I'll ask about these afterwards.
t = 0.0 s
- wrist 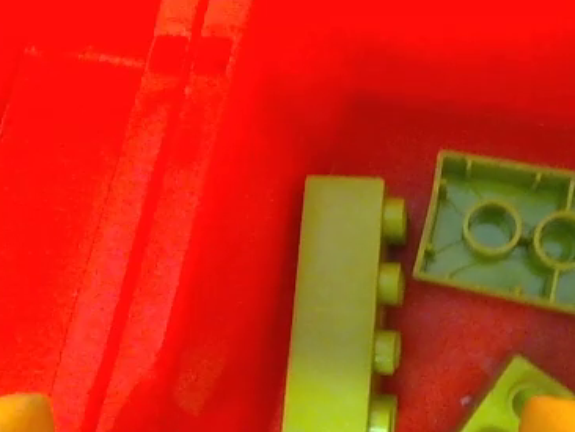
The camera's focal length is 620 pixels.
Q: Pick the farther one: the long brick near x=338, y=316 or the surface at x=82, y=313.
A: the long brick near x=338, y=316
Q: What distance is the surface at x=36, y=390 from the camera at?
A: 19.5 cm
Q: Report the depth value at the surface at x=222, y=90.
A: 10.8 cm
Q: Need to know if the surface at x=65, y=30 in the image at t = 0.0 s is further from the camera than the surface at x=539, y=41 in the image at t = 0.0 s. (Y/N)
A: Y
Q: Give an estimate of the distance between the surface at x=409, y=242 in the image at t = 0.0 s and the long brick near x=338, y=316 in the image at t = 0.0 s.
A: 3.6 cm
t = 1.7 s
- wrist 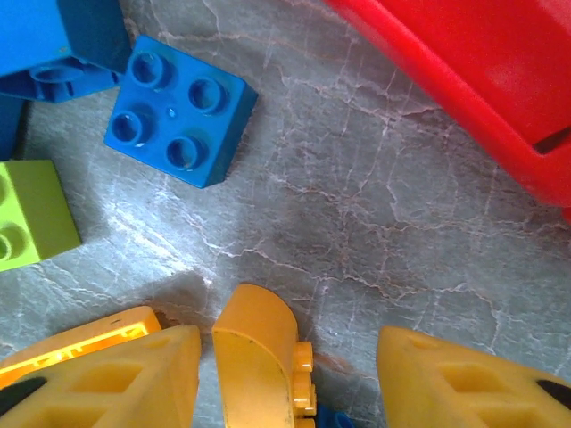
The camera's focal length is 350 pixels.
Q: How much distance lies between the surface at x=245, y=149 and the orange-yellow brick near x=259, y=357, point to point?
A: 6.2 cm
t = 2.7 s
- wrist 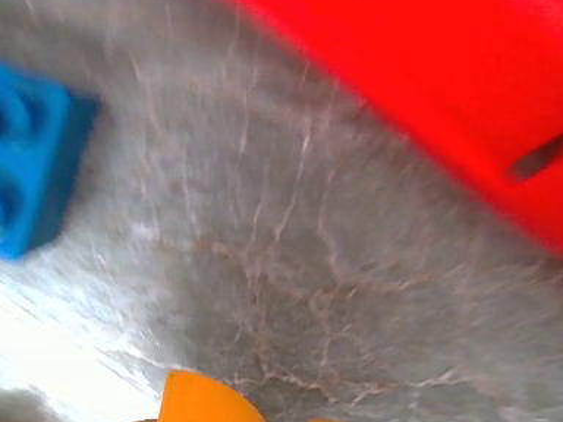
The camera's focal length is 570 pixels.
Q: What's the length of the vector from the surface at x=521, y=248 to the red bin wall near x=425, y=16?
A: 6.3 cm
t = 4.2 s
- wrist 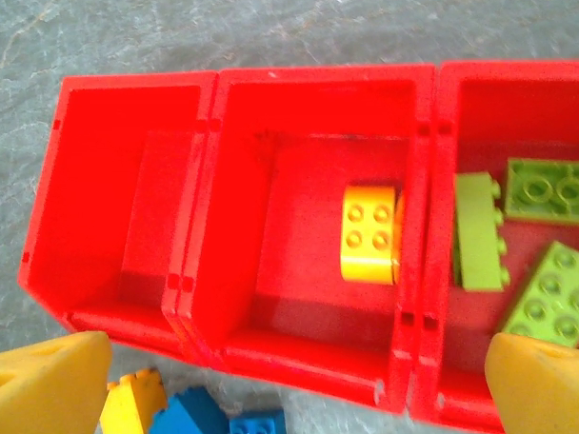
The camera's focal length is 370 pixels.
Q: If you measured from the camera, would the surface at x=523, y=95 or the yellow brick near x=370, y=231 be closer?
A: the surface at x=523, y=95
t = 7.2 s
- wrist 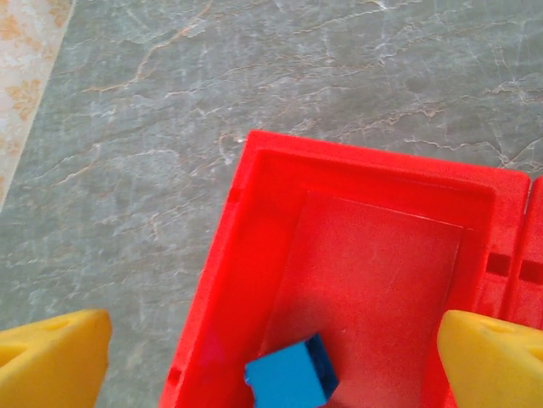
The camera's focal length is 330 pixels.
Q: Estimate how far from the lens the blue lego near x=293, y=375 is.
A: 17.6 cm
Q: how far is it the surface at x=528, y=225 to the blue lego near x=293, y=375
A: 13.1 cm
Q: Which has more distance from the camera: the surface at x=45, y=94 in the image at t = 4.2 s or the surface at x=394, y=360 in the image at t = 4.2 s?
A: the surface at x=45, y=94 in the image at t = 4.2 s
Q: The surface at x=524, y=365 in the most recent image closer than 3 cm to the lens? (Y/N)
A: N
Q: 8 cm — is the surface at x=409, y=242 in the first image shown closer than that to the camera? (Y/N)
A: N
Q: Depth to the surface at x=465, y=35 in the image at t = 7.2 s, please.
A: 21.4 cm
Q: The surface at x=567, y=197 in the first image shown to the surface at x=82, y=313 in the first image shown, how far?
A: 10.5 cm
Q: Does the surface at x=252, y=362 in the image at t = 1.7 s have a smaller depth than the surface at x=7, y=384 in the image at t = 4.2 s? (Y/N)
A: N
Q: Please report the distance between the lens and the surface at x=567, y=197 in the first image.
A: 13.7 cm
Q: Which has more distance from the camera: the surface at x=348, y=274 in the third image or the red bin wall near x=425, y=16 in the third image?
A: the surface at x=348, y=274 in the third image
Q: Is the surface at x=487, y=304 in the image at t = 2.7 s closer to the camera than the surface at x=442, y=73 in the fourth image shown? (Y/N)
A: Y
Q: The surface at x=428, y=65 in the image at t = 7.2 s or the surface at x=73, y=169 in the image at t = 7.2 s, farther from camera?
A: the surface at x=73, y=169 in the image at t = 7.2 s
